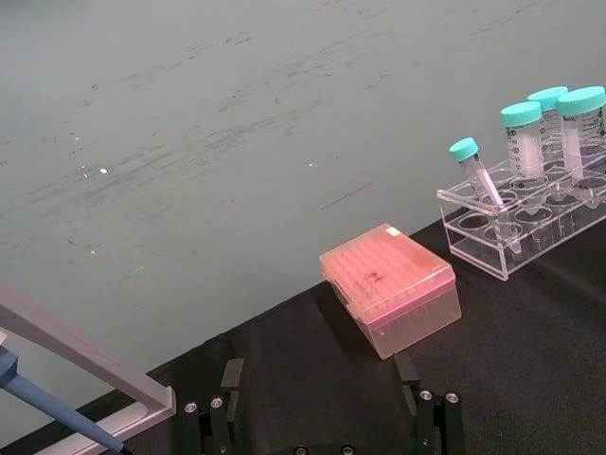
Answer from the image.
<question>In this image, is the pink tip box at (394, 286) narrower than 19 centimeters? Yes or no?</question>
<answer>Yes.</answer>
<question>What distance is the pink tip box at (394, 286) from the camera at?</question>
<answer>11.7 inches.</answer>
